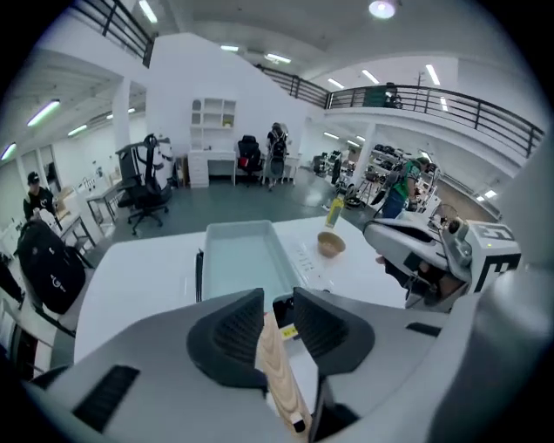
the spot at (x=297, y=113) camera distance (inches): 115.2
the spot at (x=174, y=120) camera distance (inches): 75.8
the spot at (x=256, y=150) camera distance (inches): 114.0
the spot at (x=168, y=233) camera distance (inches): 55.4
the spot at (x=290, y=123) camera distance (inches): 118.9
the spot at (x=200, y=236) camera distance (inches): 18.2
